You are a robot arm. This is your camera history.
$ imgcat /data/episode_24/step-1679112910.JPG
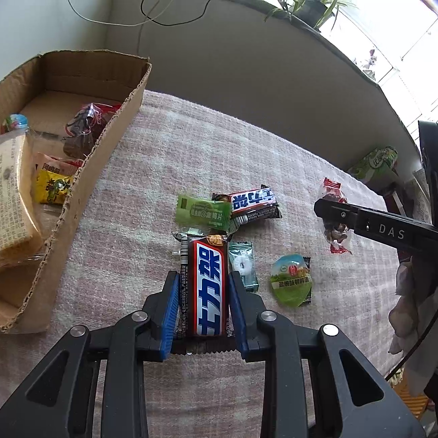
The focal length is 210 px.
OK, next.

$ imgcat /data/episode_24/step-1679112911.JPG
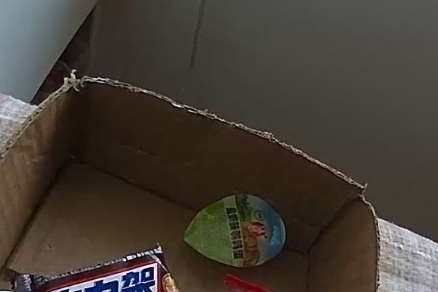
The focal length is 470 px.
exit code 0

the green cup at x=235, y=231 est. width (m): 0.047
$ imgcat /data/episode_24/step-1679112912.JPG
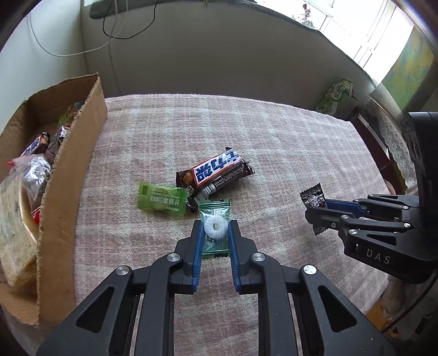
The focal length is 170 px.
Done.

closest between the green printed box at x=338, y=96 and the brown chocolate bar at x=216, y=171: brown chocolate bar
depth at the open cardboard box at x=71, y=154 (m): 0.102
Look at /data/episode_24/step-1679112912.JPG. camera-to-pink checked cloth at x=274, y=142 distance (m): 0.223
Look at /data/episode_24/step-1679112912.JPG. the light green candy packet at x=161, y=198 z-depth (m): 0.145
